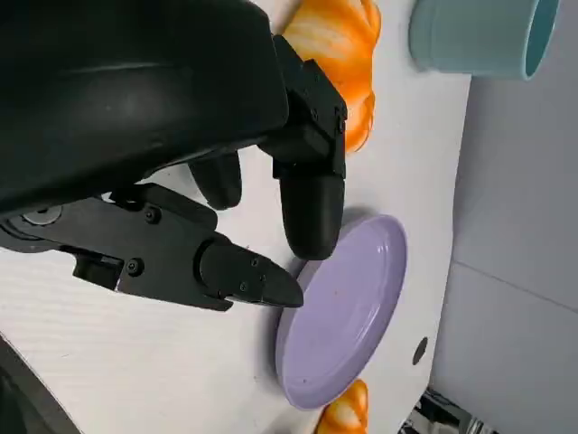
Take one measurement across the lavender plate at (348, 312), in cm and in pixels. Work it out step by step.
True span ~ 19.0 cm
Edge pixels: (295, 405), (382, 215)
Span in the image = sqrt((382 - 295)**2 + (405 - 215)**2) = 209 px
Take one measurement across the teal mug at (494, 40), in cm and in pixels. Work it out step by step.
True span ~ 11.0 cm
Edge pixels: (408, 40), (549, 40)
Span in the image = 549 - 408 = 141 px
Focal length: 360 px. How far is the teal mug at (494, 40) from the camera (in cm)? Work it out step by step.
Depth = focal length * true span / span in the image = 360 * 11.0 / 141 = 28.1 cm
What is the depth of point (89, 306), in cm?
17.4
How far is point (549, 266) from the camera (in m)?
0.485
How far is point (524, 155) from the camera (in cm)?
45.4
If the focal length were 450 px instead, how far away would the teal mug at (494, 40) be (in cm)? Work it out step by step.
Depth = focal length * true span / span in the image = 450 * 11.0 / 141 = 35.1 cm
